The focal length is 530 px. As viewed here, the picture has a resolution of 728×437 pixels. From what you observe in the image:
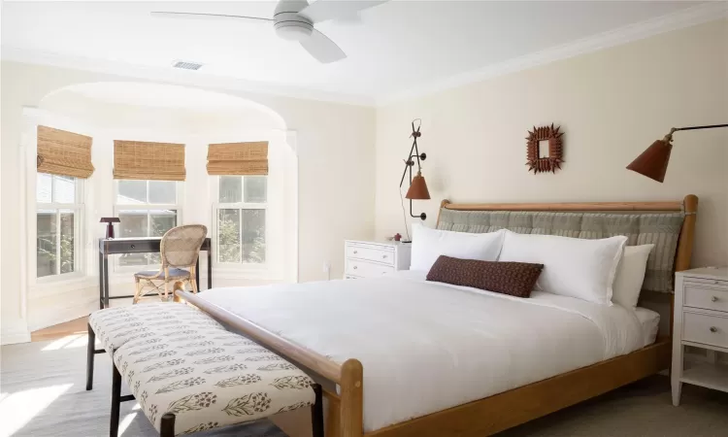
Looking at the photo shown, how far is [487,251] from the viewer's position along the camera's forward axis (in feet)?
11.5

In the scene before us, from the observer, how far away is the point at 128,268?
18.5 feet

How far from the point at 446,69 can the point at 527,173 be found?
1.11 m

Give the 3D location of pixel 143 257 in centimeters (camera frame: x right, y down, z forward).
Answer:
(-239, 42, 572)

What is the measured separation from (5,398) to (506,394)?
2617 millimetres

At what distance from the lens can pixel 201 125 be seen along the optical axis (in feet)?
19.2

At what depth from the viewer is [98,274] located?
5.39 metres

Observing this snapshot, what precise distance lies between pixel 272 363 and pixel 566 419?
159cm

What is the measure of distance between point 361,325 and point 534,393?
0.79m

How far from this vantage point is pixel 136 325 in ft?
8.01

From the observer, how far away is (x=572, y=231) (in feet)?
11.3

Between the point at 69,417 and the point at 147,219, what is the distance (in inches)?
132

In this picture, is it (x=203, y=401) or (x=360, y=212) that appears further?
(x=360, y=212)

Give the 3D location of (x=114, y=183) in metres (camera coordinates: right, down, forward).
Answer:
(-2.61, -0.37, 5.52)

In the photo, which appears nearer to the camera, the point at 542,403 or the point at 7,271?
the point at 542,403

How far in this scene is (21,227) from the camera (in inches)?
156

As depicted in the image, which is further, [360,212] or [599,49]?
[360,212]

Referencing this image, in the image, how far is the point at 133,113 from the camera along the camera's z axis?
5.56 m

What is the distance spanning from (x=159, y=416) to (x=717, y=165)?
310 centimetres

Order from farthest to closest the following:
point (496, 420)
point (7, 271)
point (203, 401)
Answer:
point (7, 271) > point (496, 420) > point (203, 401)

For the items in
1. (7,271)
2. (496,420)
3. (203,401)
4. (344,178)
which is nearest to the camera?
(203,401)

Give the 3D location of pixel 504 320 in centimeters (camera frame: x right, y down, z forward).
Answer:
(64, 47, 242)

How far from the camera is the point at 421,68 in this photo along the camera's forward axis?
14.2ft
